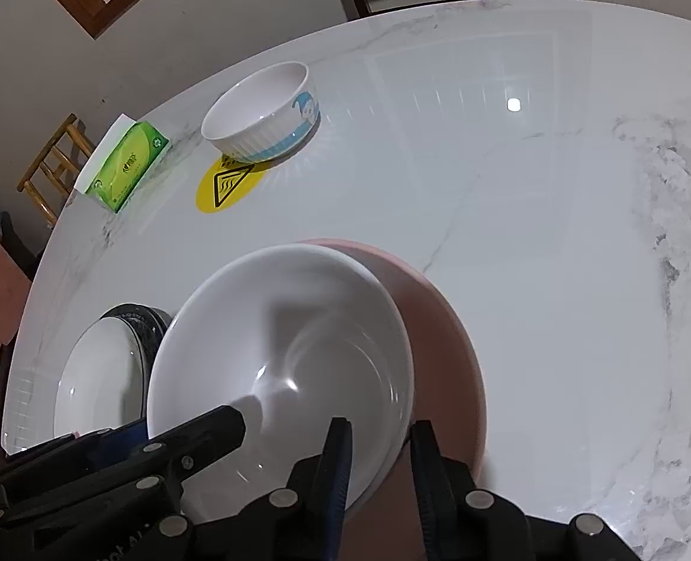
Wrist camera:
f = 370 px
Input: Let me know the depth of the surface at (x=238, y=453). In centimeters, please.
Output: 15.9cm
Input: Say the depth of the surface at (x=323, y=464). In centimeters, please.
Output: 8.8cm
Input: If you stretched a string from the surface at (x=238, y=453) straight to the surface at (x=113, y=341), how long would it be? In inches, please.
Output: 8.2in
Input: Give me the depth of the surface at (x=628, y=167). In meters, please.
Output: 0.203m
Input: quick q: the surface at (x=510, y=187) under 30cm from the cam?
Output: Yes
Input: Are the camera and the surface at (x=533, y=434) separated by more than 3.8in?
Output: Yes
